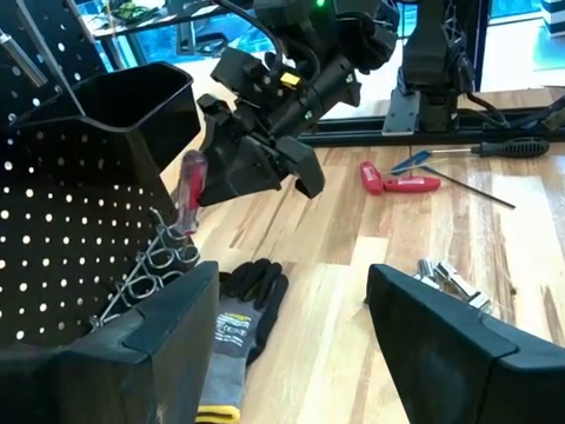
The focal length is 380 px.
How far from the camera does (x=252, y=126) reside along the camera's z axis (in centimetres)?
36.4

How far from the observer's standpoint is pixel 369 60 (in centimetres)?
40.2

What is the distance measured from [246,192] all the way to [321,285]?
6.48 inches

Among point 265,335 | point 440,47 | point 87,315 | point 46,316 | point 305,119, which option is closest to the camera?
point 46,316

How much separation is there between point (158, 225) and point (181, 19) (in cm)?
206.5

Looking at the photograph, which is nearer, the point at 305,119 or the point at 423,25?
the point at 305,119

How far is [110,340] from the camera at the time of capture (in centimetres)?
6.2

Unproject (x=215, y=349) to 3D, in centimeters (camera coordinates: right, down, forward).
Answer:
(-7.0, 14.4, 39.4)

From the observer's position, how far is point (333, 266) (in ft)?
1.576

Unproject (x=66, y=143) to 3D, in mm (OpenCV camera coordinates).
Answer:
(-146, -47, 246)

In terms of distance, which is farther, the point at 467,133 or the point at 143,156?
the point at 467,133

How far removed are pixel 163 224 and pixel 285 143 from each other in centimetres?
18.5

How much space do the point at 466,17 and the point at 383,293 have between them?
1.923 ft

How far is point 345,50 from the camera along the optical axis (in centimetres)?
38.6

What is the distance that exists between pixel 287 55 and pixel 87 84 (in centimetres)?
17.9

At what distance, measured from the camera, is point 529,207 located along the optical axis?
48.9 cm

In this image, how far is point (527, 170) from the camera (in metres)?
0.543

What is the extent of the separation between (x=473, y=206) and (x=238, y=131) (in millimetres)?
327

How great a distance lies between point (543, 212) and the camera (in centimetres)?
48.0

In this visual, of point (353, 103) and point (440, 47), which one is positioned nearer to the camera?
point (353, 103)

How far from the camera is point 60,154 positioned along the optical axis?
0.258 metres

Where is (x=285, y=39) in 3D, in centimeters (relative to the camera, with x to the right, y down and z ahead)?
(0.2, -15.7, 34.9)

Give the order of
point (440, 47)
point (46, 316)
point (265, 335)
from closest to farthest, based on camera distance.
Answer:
point (46, 316), point (265, 335), point (440, 47)
